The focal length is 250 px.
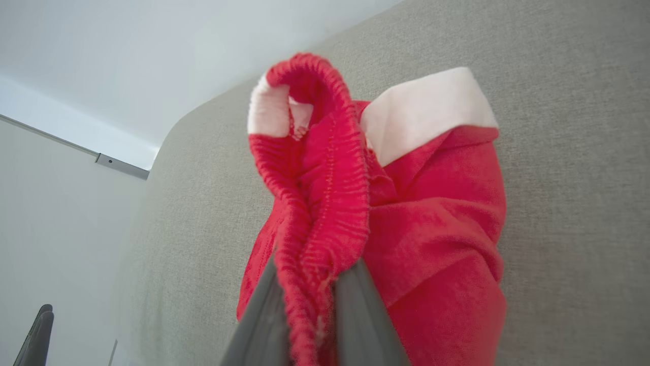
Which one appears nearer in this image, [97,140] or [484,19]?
[484,19]

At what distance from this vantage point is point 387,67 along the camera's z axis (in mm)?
233

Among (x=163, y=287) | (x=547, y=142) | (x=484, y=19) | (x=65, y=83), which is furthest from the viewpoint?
(x=65, y=83)

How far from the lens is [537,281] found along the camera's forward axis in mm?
122

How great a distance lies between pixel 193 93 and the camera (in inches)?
27.63

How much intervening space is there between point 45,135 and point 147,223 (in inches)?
35.28

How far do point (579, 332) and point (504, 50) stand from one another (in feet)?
0.592

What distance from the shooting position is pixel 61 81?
2.524ft

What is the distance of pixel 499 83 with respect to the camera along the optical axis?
0.165 metres

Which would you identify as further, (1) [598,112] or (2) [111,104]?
(2) [111,104]

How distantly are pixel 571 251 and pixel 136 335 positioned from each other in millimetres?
515

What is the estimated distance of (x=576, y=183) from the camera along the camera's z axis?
124 mm

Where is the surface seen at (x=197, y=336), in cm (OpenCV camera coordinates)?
(-14.2, 15.2, 27.5)

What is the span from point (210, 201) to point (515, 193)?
12.92 inches

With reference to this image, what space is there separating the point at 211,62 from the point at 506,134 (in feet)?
2.126

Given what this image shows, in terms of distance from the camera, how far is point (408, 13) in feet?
0.829

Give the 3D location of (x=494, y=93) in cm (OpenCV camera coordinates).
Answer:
(11.5, -7.3, 16.4)

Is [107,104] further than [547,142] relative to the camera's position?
Yes

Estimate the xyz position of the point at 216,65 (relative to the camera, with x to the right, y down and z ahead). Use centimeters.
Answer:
(-26.2, -33.0, 59.6)

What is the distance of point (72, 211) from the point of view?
99.0 cm

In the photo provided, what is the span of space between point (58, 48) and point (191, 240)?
0.778 m

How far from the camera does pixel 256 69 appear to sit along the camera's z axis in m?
0.580

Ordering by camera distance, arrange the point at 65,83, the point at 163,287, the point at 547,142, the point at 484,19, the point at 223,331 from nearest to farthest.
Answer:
the point at 547,142
the point at 484,19
the point at 223,331
the point at 163,287
the point at 65,83
